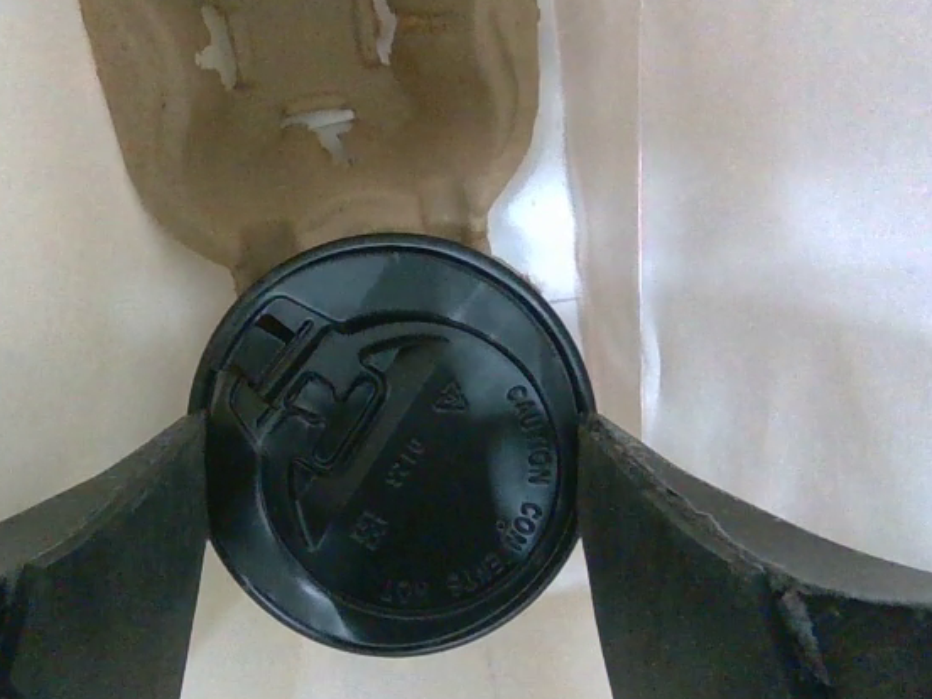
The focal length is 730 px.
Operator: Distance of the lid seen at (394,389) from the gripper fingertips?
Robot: About 14 millimetres
